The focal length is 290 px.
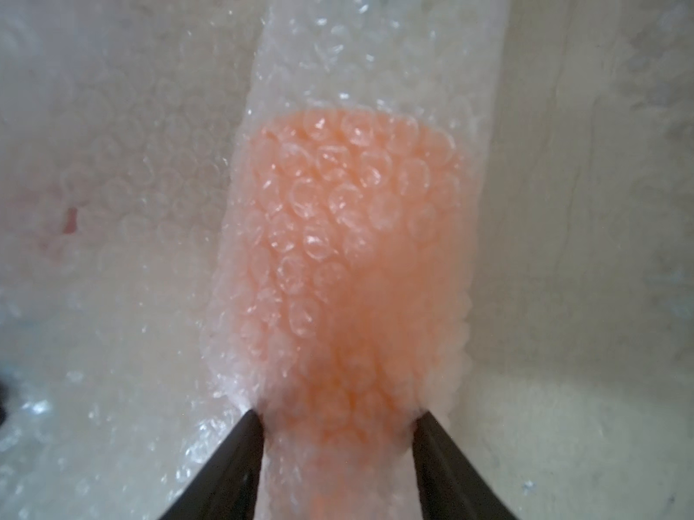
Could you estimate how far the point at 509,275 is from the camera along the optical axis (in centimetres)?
14.0

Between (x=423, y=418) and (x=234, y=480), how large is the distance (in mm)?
54

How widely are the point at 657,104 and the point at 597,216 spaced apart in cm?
5.5

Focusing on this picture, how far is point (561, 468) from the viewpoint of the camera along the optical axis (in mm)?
126

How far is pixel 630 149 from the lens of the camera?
5.41 inches

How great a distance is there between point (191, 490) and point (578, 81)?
211mm

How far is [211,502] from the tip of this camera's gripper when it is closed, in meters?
0.044

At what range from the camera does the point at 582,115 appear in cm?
14.3

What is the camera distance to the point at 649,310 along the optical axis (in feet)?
0.419

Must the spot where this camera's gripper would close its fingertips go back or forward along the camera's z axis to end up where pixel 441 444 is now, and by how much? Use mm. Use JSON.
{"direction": "back", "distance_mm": 17}

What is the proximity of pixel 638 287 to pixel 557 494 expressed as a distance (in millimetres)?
88

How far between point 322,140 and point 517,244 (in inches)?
4.36

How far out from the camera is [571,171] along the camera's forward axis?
0.141 meters

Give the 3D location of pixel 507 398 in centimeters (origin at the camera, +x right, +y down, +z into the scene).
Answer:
(7.1, 5.8, 13.4)

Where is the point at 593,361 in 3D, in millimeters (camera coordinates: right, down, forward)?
(105, 40, 129)

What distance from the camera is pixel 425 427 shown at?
0.278ft

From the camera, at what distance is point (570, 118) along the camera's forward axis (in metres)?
0.144

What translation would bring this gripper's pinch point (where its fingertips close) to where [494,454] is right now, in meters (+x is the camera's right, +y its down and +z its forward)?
(0.068, 0.030, 0.036)

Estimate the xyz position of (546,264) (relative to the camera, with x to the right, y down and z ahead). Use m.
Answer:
(0.091, 0.002, 0.138)

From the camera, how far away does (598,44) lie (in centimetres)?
14.6

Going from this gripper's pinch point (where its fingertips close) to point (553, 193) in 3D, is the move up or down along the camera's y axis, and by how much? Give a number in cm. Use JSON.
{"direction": "up", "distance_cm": 7.9}

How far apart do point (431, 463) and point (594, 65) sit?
0.594 feet
